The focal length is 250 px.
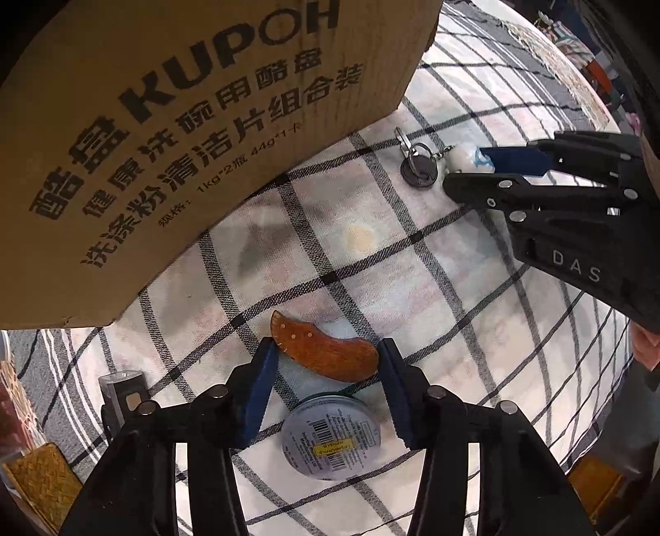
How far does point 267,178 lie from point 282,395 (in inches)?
4.40

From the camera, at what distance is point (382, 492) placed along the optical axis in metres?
0.118

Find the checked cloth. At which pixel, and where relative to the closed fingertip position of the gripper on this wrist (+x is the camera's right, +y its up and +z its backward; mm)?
[412, 268], offset (46, 41, 1)

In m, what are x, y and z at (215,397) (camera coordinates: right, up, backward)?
(-0.037, -0.039, -0.073)

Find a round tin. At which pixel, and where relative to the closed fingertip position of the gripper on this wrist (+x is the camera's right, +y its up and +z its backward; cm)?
(330, 437), offset (0.2, -3.9, 2.7)

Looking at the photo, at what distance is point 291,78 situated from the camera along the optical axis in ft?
0.208

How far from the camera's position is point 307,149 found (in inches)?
4.65

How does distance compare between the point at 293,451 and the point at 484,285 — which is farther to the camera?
the point at 484,285

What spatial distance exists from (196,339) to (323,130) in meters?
0.126

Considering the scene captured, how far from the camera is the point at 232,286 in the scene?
0.125 metres

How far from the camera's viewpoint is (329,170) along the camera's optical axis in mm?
132

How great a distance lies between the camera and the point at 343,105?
0.318 feet

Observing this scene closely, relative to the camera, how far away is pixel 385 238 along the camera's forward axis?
13.0cm

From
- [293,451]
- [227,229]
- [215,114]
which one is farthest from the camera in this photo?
[227,229]

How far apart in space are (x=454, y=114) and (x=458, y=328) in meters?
0.151

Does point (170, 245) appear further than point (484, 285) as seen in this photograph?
No

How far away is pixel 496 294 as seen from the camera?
0.431ft

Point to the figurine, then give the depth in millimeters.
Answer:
(466, 158), 115 millimeters

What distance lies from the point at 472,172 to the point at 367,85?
0.074m

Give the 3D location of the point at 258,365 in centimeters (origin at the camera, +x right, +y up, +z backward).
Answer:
(-2.7, -3.4, -9.4)
